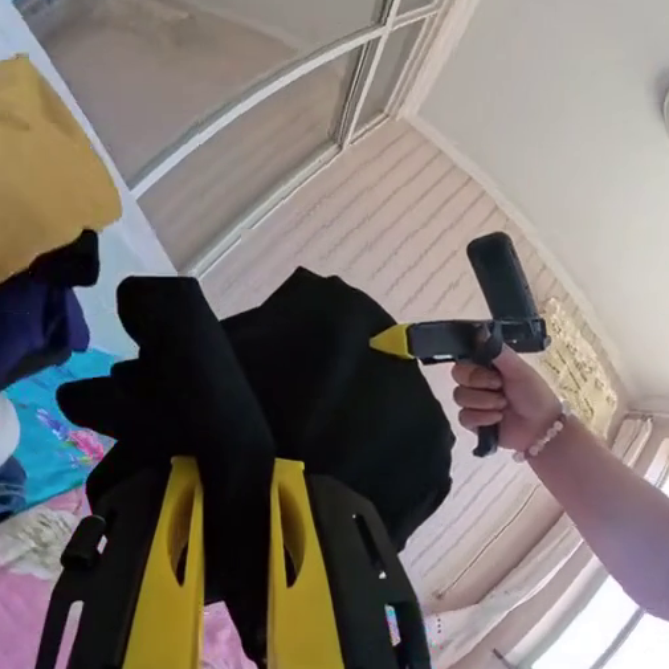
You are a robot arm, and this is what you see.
Which is the far one, the surface at (61, 444) or the surface at (526, 571)?
A: the surface at (526, 571)
B: the surface at (61, 444)
A
What's the depth of the surface at (455, 297) in this frame?
A: 4.95 m
B: 2.77 m
C: 8.82 m
D: 1.55 m
B
In terms of distance to the camera, which is greater: the surface at (557, 641) or the surface at (504, 567)?
A: the surface at (504, 567)
B: the surface at (557, 641)
A
Please tell me the depth of the surface at (561, 587) as seen from the camera.
A: 1.18 m
B: 6.94 m
C: 3.84 m
D: 2.13 m
D
